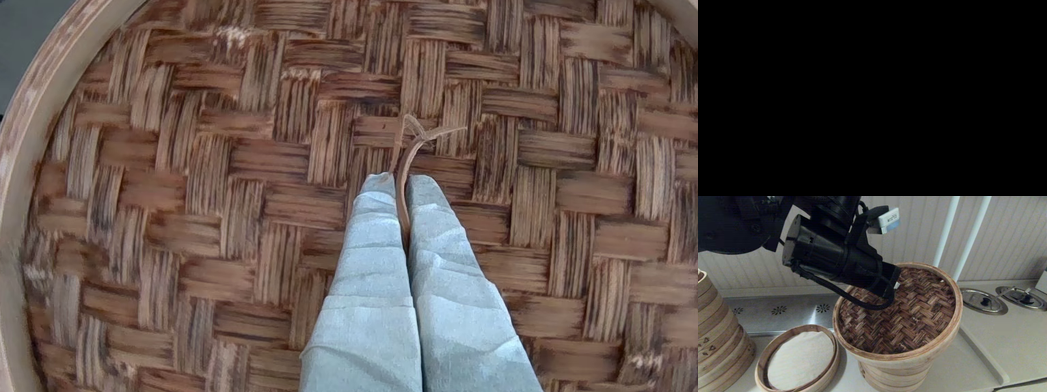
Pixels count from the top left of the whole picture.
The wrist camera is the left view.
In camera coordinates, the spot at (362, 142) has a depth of 16.8 centimetres.
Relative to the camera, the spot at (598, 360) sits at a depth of 14.8 centimetres.
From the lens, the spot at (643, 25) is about 15.4 centimetres away.
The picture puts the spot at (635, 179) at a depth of 15.6 centimetres.
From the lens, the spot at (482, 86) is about 16.6 centimetres away.
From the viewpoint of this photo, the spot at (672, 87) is 15.2 centimetres away.
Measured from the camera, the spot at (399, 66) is 16.9 centimetres away.
